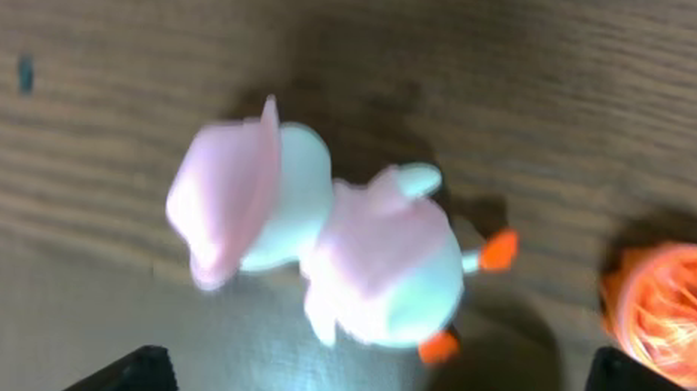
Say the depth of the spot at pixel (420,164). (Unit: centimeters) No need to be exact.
about 20 centimeters

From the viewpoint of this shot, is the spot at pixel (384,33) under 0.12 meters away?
no

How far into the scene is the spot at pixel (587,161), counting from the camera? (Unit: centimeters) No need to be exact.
about 19 centimeters

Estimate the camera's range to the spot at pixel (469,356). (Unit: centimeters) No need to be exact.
about 20 centimeters

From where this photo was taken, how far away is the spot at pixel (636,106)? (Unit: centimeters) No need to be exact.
about 19 centimeters

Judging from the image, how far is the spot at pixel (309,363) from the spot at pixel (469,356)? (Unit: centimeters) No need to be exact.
about 7 centimeters

